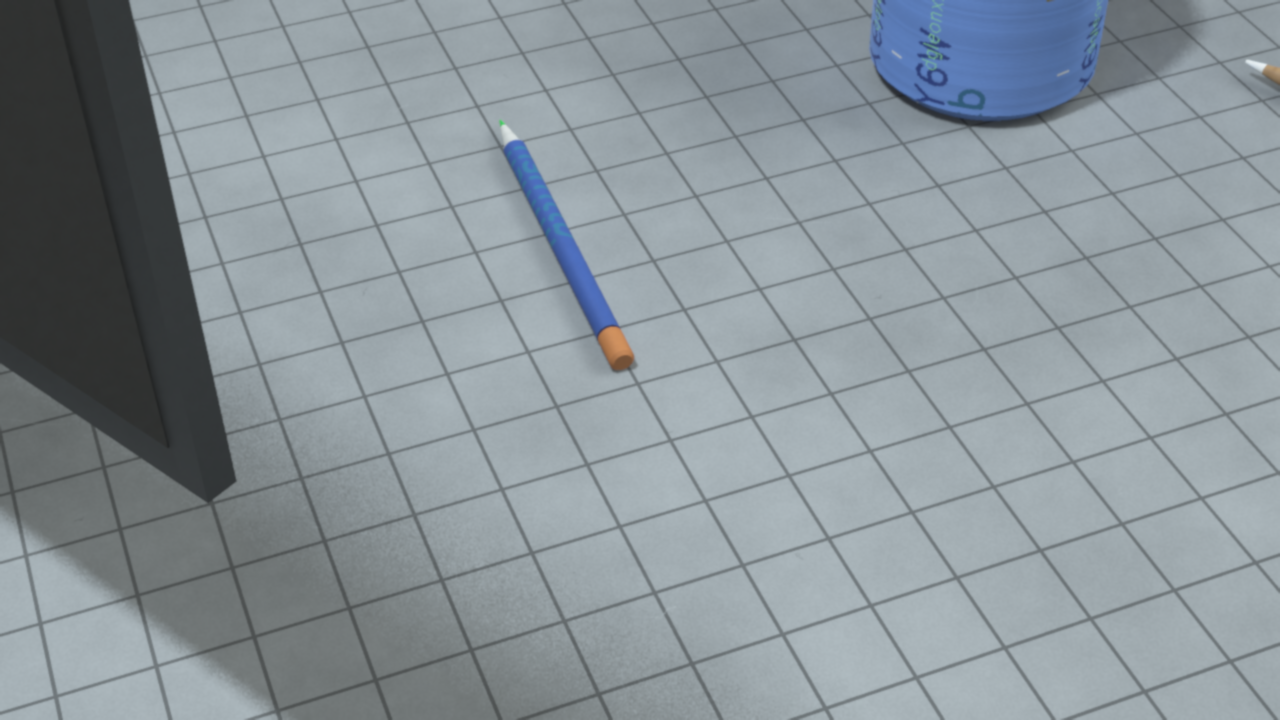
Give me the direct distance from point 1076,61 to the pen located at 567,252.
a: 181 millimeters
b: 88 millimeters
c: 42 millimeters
a
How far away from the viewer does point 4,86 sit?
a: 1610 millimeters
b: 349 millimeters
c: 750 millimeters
b
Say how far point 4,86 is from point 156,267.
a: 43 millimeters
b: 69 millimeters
a
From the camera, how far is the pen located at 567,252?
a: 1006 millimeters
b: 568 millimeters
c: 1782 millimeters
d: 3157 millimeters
b
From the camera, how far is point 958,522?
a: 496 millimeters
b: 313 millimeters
a
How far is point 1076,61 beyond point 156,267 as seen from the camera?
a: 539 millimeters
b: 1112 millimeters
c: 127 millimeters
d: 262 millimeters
d
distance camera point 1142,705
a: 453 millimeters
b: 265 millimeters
a
